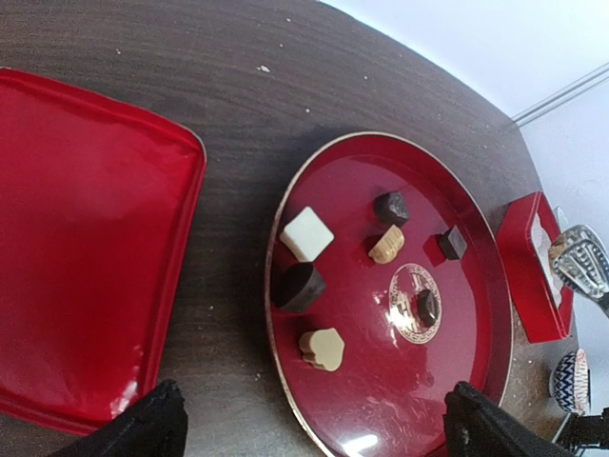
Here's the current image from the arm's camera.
- the red lid located at x=86, y=248 depth (m): 0.143
- greater camera distance (the spot at x=227, y=92, the spot at x=327, y=400): spot at x=227, y=92
- the spot at x=519, y=409 range from camera (m): 0.328
- camera-to-white cube located at x=306, y=233 distance (m): 0.201
- distance camera to the spot at x=558, y=398 (m): 0.365
- farther-by the spot at x=357, y=104 vs the spot at x=134, y=137 (m): 0.137
- lens-to-spot at x=148, y=338 distance (m): 0.148
